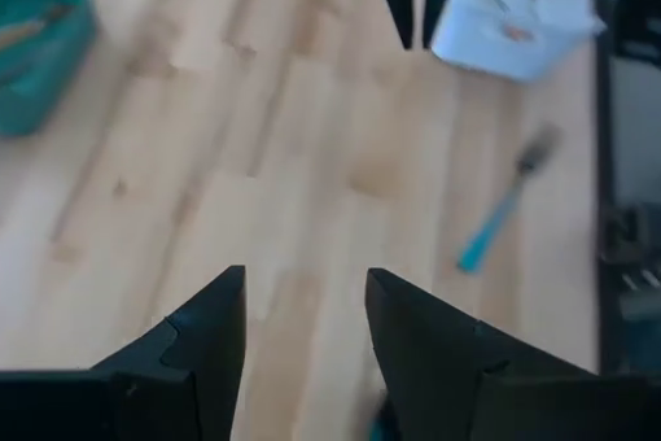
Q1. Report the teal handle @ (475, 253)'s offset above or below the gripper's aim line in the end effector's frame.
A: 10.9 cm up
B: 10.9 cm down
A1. B

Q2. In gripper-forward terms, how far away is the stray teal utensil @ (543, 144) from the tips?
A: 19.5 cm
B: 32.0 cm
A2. B

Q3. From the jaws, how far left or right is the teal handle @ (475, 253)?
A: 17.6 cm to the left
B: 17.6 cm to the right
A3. B

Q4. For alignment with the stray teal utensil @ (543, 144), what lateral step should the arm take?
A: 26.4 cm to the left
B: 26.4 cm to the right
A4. B

